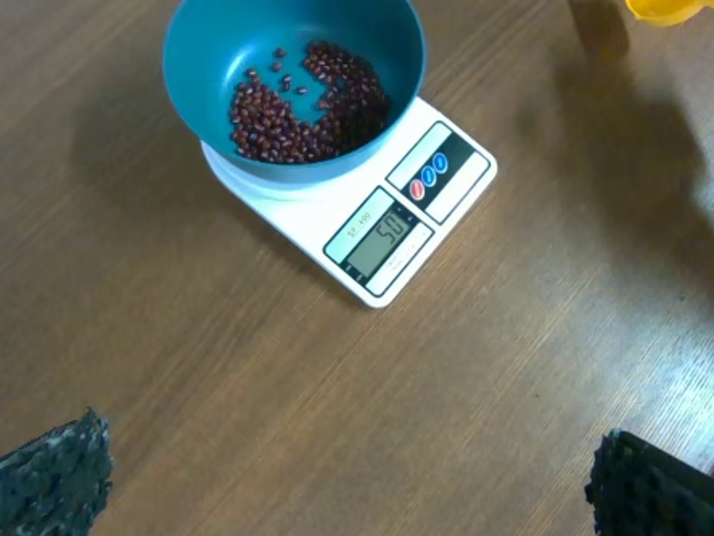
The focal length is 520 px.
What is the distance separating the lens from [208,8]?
0.359 metres

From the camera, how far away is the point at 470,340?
38.8cm

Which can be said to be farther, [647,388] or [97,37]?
[97,37]

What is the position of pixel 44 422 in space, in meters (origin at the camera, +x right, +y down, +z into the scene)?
(-0.224, 0.111, 0.372)

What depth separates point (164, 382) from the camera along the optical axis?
37.9 centimetres

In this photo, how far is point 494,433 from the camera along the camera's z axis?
0.370m

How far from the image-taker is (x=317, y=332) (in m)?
0.389

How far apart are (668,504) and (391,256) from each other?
315 mm

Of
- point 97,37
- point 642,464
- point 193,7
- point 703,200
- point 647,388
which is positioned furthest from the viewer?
point 97,37

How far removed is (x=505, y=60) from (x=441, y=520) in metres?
0.374

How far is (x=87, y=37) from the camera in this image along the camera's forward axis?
0.460 m

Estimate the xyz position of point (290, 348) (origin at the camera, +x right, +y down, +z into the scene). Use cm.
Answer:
(-4.9, 5.9, 38.6)

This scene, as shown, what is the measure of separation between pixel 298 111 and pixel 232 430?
9.36 inches

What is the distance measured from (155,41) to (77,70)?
7.1cm

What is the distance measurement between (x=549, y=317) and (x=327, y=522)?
8.55 inches

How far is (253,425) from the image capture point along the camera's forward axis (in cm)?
37.1

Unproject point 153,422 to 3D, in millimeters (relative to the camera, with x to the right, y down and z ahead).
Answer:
(-145, 110, 372)

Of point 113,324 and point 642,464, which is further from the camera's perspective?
point 113,324

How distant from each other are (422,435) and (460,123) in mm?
252

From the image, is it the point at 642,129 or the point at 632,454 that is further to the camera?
the point at 642,129

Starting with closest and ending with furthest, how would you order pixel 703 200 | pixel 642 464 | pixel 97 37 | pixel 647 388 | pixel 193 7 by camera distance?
1. pixel 642 464
2. pixel 193 7
3. pixel 647 388
4. pixel 703 200
5. pixel 97 37

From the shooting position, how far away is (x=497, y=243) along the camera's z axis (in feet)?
1.340

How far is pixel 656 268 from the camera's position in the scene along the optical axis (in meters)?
0.404
